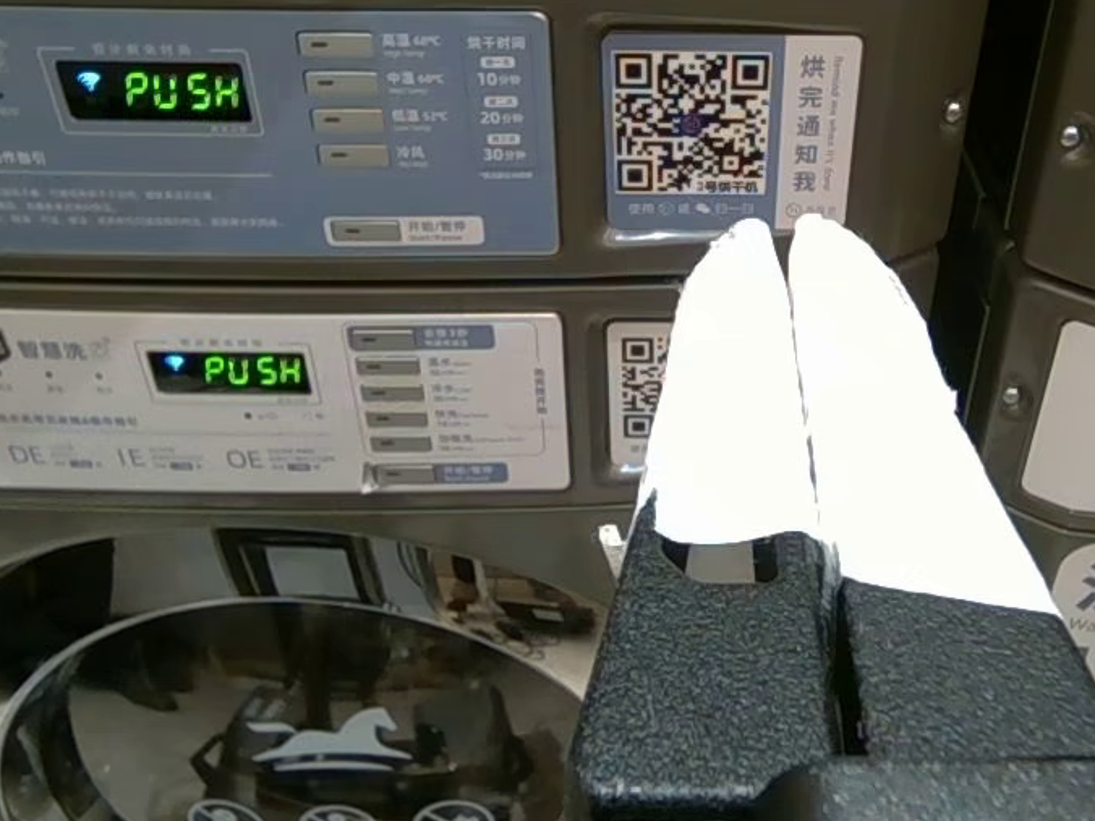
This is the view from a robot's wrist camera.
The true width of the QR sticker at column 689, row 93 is 6.2 cm.
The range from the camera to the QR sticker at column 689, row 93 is 40.9 cm.
